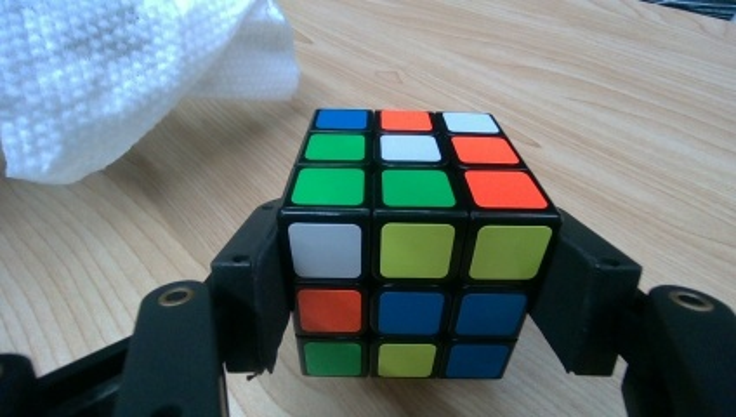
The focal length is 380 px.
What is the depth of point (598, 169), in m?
0.179
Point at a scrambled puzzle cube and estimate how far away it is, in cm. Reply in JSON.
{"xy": [415, 249], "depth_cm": 7.0}
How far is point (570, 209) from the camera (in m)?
0.165
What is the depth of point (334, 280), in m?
0.075
